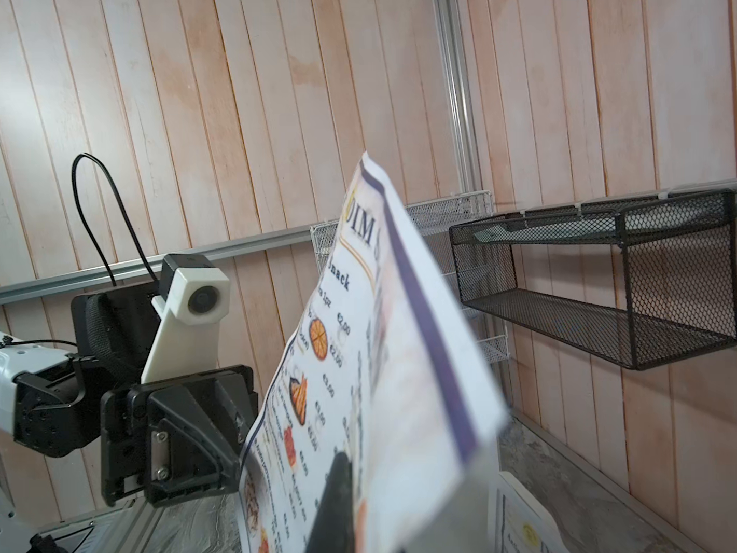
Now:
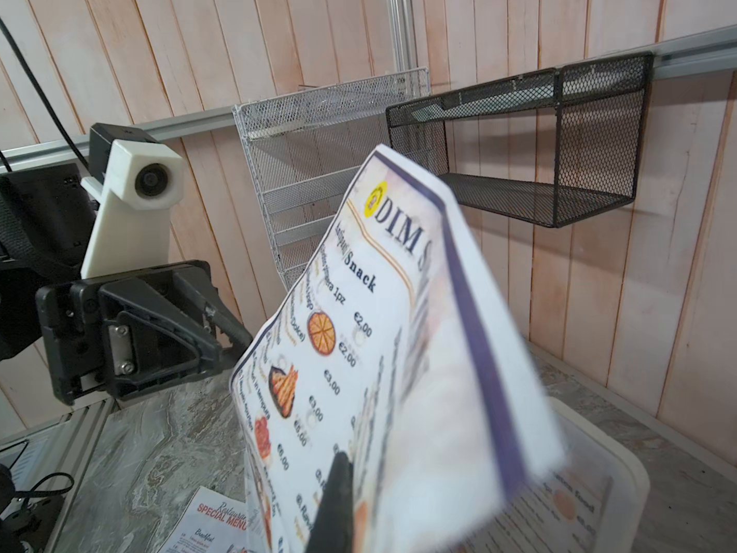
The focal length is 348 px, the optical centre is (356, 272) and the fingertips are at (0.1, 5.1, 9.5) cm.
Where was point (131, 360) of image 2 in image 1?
[167, 466]
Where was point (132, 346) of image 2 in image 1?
[169, 452]
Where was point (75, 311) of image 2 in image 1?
[128, 415]
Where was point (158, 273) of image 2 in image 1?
[202, 380]
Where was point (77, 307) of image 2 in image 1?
[129, 412]
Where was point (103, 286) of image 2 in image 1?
[152, 393]
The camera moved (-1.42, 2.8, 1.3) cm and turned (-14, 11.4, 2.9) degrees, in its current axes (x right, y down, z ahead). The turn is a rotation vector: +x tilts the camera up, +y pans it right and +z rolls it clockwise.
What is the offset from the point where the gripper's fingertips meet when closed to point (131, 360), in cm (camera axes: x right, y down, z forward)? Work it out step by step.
Match in image 1: (167, 466)
Lens distortion: small, but non-square pixels can throw off triangulation
Depth by eye ~ 19.9 cm
Right of the camera ~ -12.8 cm
Down from the camera ~ 4.7 cm
From the fingertips = (right, down, depth) - fingertips = (-12.8, 4.7, 19.9) - (0.1, 5.1, 9.5) = (-12.9, -0.4, 10.4) cm
Between the fingers? no
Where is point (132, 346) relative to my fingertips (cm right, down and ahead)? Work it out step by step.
Match in image 1: (169, 452)
Lens distortion: small, but non-square pixels can throw off triangulation
Depth by eye ~ 19.8 cm
Right of the camera ~ -12.7 cm
Down from the camera ~ 3.9 cm
From the fingertips = (right, down, depth) - fingertips = (-12.7, 3.9, 19.8) - (0.1, 5.1, 9.5) = (-12.8, -1.2, 10.3) cm
Between the fingers? no
